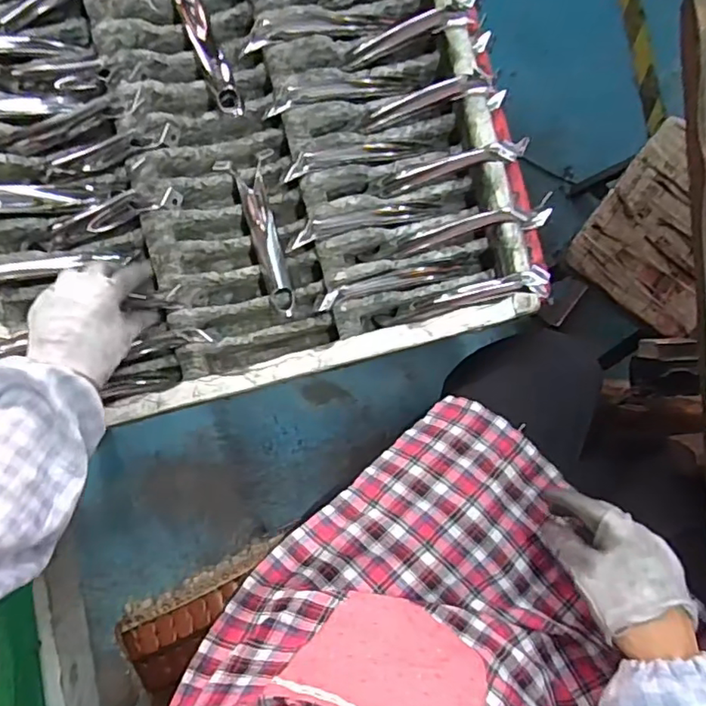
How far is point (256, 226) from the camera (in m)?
0.608
